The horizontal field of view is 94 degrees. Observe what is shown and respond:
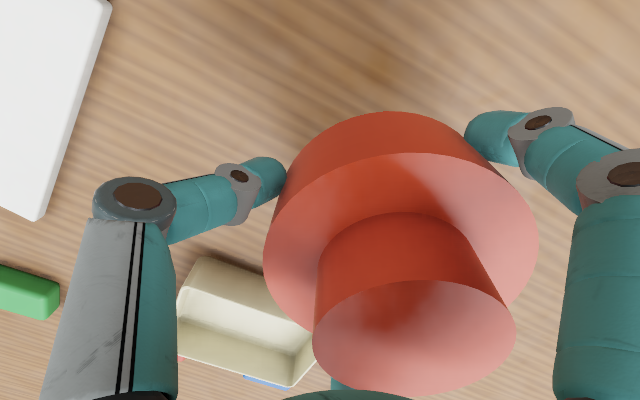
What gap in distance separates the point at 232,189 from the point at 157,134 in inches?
6.57

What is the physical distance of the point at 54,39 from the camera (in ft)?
0.644

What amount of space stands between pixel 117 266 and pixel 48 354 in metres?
0.541

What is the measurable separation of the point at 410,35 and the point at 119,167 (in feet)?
0.841

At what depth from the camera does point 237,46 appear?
0.206 meters

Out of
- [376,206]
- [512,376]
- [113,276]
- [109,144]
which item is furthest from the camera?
[512,376]

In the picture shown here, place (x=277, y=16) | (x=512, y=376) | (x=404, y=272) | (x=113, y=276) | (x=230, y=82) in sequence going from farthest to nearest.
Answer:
(x=512, y=376) → (x=230, y=82) → (x=277, y=16) → (x=404, y=272) → (x=113, y=276)

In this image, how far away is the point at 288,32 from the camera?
0.200 meters

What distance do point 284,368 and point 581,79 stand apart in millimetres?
406

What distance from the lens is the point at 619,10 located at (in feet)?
0.605

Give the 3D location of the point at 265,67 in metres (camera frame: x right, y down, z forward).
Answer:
(-0.039, -0.094, 0.212)

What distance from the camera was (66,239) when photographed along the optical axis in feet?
1.017

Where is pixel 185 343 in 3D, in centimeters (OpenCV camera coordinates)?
(-15.5, 16.6, 34.5)

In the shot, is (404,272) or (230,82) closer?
(404,272)

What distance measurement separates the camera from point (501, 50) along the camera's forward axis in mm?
199

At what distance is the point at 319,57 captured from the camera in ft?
0.678

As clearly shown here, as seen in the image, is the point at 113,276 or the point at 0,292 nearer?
the point at 113,276

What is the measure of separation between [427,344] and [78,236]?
350mm

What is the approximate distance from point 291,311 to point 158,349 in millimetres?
96

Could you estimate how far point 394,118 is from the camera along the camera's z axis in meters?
0.136

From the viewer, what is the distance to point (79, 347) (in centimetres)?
5.7

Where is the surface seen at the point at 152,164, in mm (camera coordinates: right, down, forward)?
(-145, -31, 258)
